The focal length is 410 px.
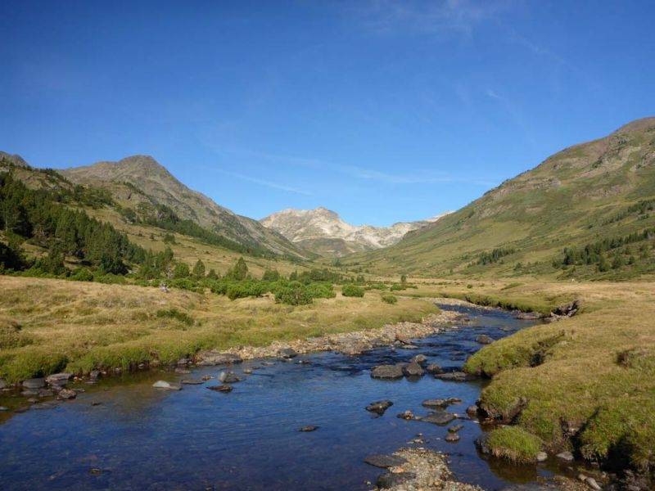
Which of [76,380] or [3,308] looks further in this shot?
[3,308]

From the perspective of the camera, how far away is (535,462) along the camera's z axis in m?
23.1

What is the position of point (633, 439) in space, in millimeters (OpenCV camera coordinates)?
(15696, 9939, 20875)

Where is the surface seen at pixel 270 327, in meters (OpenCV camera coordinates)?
(-9.02, 13.05, 64.50)

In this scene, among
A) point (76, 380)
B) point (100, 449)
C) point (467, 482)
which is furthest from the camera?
point (76, 380)

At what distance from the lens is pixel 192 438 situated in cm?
2752

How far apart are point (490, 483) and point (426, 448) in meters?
4.98

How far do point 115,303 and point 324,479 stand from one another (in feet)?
171

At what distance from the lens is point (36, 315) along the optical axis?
54219 mm

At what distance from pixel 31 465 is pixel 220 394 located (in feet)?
51.7

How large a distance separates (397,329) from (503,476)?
51.0 meters

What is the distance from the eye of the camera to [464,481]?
21422 mm

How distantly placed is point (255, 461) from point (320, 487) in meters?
4.94

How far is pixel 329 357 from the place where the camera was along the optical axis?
53.7 m

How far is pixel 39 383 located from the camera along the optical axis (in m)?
36.9

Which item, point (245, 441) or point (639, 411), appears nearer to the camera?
point (639, 411)

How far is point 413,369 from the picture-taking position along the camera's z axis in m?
45.2

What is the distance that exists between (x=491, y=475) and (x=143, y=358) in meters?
38.0

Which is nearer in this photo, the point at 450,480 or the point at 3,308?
the point at 450,480

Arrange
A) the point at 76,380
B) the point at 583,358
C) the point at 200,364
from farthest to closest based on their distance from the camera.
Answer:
the point at 200,364
the point at 76,380
the point at 583,358

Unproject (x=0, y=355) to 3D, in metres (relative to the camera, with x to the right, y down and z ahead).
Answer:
(-31.39, 10.57, 39.03)

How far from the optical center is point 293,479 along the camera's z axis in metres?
22.2

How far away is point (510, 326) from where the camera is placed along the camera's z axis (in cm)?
7862
